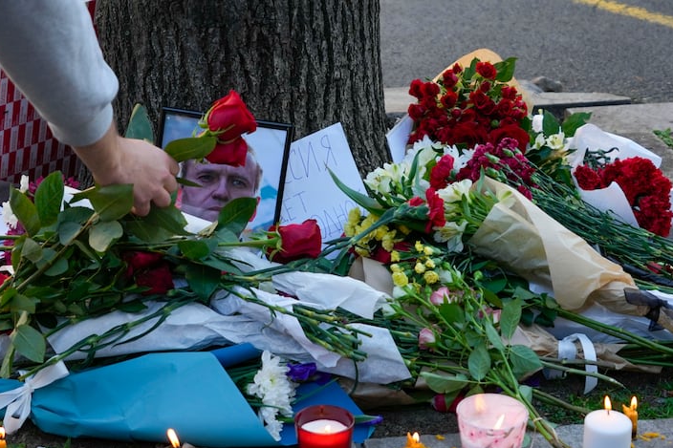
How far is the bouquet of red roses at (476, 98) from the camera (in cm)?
294.9
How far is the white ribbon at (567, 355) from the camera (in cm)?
219.9
